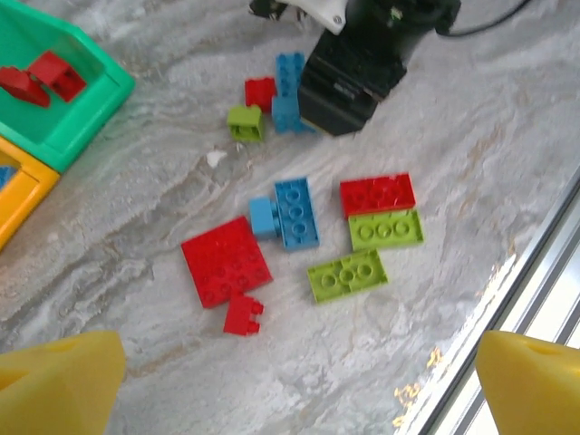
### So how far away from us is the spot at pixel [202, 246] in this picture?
About 12.5 inches from the camera.

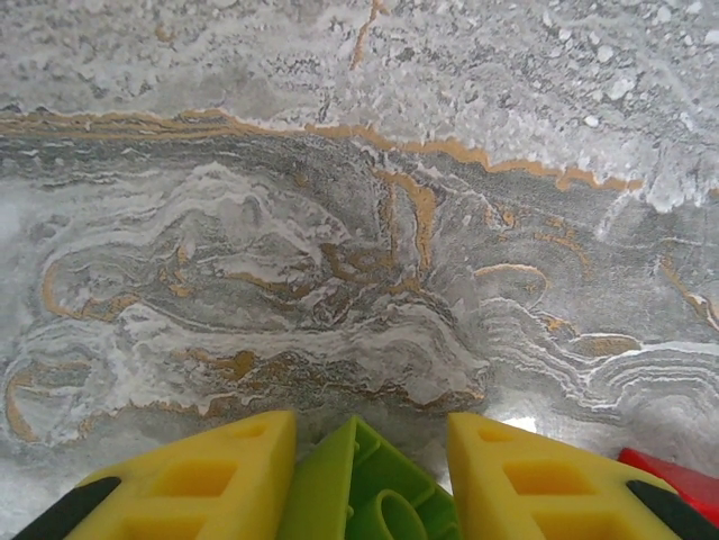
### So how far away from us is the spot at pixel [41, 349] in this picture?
About 3.4 inches from the camera.

